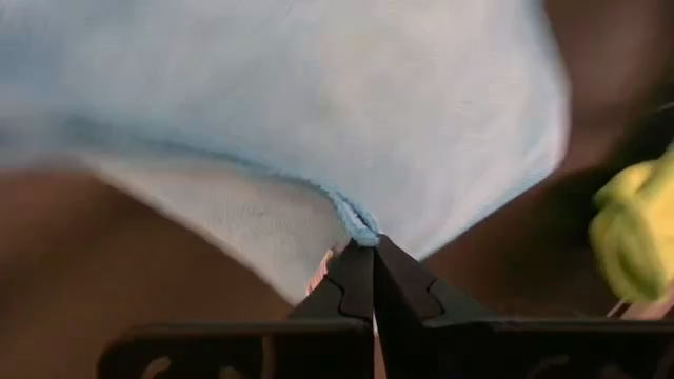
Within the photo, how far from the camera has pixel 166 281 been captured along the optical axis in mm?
162

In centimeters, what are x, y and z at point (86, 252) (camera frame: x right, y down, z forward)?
(-11.1, 2.6, 14.8)

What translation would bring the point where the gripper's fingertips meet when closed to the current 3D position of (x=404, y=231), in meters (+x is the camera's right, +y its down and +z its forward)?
(0.029, 0.004, 0.095)

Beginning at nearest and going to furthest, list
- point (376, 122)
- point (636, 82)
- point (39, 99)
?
point (39, 99) → point (376, 122) → point (636, 82)

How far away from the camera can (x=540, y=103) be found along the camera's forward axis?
22.3 cm

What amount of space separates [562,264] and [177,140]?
0.942 feet

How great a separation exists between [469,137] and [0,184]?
226mm

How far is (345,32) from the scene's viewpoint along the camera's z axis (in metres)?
0.16

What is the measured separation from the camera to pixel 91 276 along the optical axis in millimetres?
151

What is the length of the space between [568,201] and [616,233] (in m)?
0.04

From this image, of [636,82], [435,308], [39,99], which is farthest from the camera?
[636,82]

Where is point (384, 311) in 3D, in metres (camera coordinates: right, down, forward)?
(0.011, 0.029, 0.083)

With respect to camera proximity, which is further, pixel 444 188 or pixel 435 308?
pixel 444 188

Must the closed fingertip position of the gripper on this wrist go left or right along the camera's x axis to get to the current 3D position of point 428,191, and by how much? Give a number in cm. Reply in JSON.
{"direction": "right", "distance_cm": 4.3}

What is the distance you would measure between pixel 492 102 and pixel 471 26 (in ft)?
0.15

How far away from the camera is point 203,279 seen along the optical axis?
0.17m

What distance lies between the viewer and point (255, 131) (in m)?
0.16

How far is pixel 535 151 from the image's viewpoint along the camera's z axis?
0.23 meters

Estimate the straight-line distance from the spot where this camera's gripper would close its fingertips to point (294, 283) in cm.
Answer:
8.3

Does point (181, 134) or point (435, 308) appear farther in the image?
point (181, 134)

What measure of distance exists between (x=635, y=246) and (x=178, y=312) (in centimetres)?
29.9

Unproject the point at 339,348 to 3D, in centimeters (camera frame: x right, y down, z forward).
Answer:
(0.0, 1.6, 3.5)

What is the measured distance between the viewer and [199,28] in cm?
14.1

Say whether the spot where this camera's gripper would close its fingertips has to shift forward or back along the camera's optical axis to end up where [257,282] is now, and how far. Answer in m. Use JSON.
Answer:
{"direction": "forward", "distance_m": 0.066}

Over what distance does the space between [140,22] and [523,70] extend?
0.21 metres

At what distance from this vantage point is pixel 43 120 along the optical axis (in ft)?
0.42
